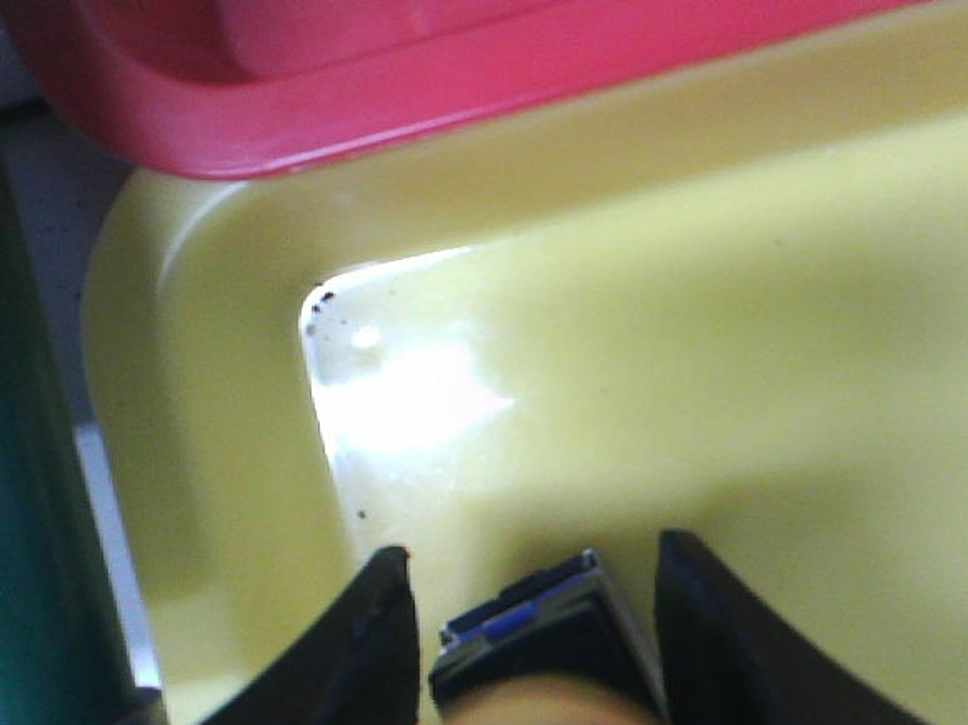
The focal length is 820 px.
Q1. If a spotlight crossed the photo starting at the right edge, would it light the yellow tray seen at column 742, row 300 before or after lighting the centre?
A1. before

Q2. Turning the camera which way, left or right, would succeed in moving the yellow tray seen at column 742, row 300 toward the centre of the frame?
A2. right

